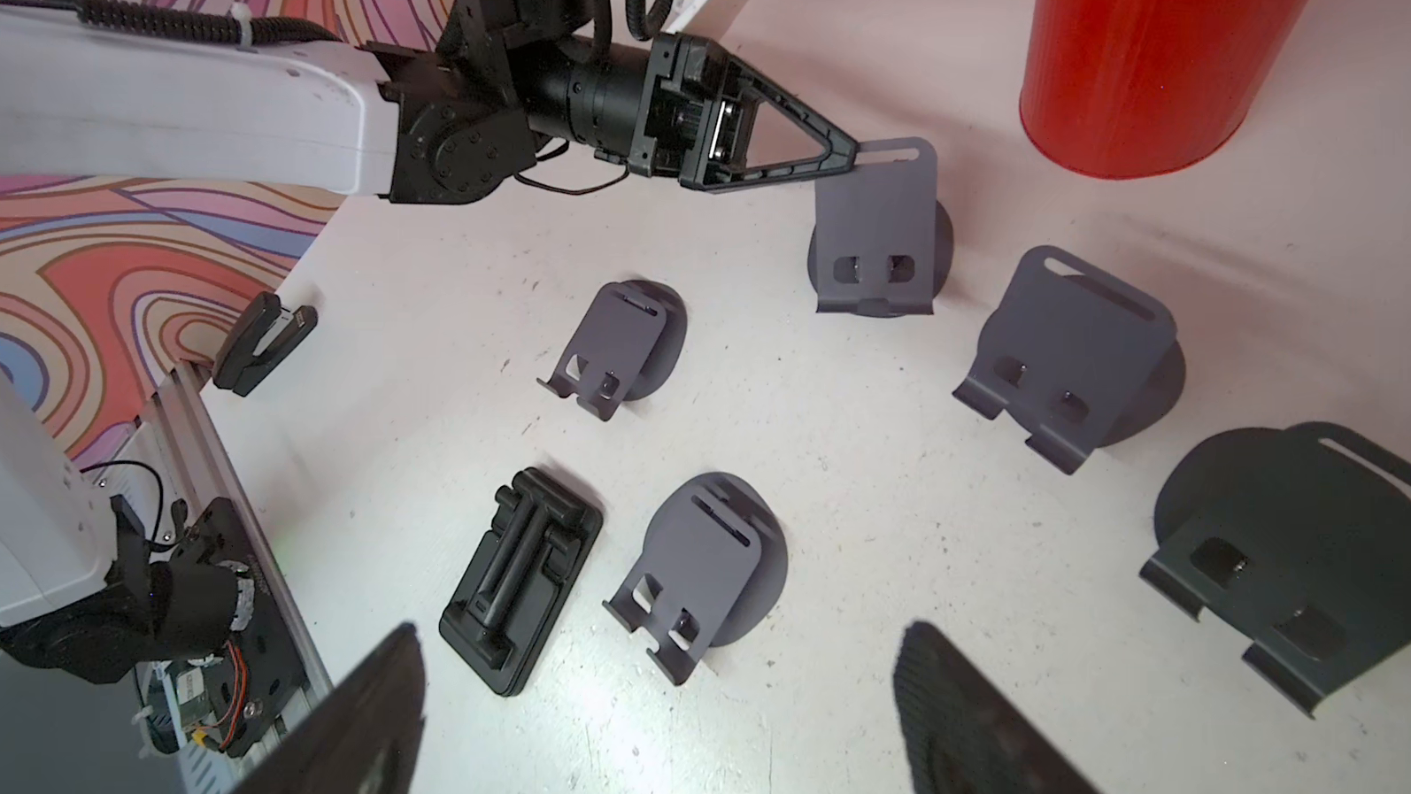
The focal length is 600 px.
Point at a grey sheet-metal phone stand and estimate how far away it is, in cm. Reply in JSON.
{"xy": [704, 582], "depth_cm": 32.5}
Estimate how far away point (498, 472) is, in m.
0.43
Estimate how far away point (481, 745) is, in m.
0.36
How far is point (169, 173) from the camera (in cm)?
26.2
